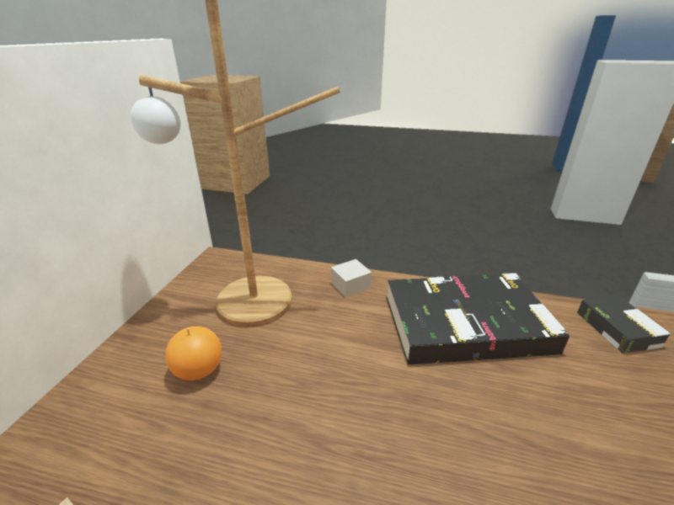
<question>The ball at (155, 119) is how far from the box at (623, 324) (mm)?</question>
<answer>675 mm</answer>
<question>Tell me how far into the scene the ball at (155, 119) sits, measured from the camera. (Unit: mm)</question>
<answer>445 mm</answer>
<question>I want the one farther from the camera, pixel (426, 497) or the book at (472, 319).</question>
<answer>the book at (472, 319)</answer>
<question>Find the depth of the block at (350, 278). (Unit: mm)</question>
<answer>621 mm</answer>
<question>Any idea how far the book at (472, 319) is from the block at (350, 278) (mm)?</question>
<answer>197 mm</answer>
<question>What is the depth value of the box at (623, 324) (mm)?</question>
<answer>533 mm</answer>
